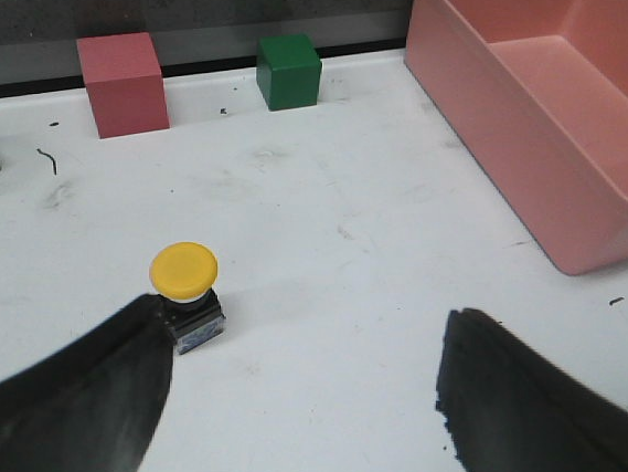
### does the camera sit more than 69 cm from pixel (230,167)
no

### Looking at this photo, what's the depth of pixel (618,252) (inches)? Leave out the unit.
16.2

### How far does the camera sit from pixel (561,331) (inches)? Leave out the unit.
15.8

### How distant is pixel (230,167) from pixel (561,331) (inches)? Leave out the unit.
11.4

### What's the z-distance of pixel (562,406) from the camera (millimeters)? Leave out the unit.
78

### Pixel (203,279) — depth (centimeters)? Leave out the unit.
31.0

